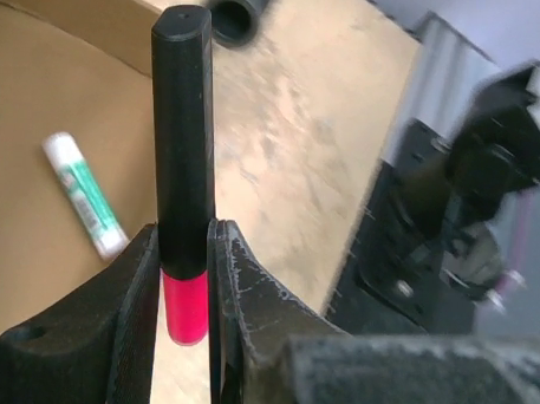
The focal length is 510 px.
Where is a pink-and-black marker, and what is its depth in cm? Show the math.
Location: (181, 30)
Edges: (156, 175), (213, 174)
Size in the image = sqrt((213 - 156)^2 + (175 - 174)^2) = 57 px
Real size ≈ 1.4 cm
Distance = focal length * real size / size in the image = 510 * 1.4 / 57 = 12.5 cm
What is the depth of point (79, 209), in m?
0.315
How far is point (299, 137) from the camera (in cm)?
44.2
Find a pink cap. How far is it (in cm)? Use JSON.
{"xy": [184, 292], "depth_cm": 14.1}
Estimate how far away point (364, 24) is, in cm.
56.9
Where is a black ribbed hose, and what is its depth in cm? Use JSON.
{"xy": [238, 5], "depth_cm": 44.7}
